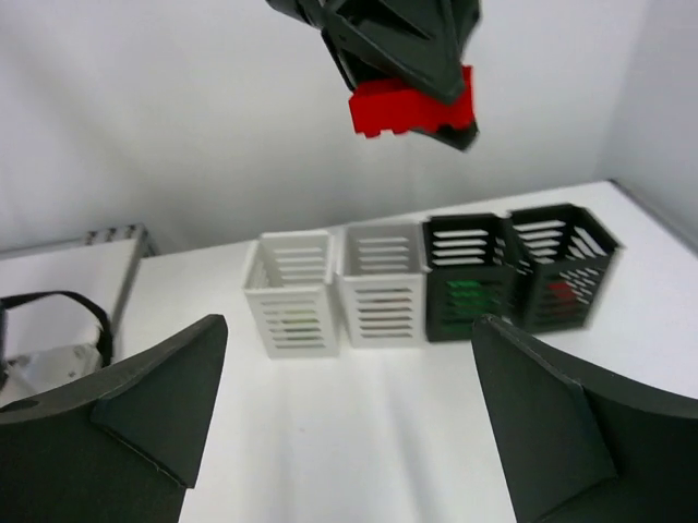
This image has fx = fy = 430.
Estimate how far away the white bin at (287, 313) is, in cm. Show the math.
True size ≈ 12.7 cm
Opposite edges: (286, 233), (293, 356)
Size in pixels = √((293 - 286)² + (356 - 233)²) = 123 px
Distance = focal length · true size / size in pixels = 430 · 12.7 / 123 = 44.4 cm
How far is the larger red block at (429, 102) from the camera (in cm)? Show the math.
True size ≈ 6.4 cm
Opposite edges: (351, 113), (472, 96)
Size in pixels = √((472 - 351)² + (113 - 96)²) = 122 px
Distance = focal length · true size / size in pixels = 430 · 6.4 / 122 = 22.6 cm
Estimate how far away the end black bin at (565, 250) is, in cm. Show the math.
True size ≈ 12.7 cm
Opposite edges: (564, 204), (564, 328)
Size in pixels = 328 - 204 = 124 px
Distance = focal length · true size / size in pixels = 430 · 12.7 / 124 = 44.0 cm
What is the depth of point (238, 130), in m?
0.608
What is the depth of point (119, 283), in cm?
55.0
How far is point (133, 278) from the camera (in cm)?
57.2
